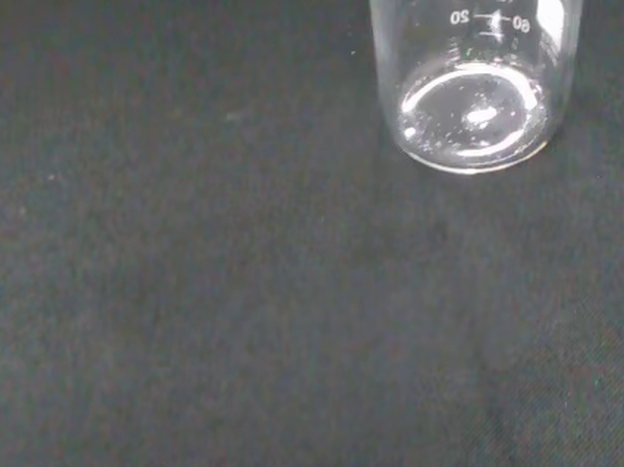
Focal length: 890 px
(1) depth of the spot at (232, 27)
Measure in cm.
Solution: Around 29.2 cm.
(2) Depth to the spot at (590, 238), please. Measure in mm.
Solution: 223 mm.
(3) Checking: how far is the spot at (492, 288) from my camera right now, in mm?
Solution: Estimated at 217 mm.
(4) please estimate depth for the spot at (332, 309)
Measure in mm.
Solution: About 220 mm from the camera.
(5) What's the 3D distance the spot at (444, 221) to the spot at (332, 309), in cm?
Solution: Straight line: 3.9 cm.
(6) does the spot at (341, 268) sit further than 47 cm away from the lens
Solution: No.
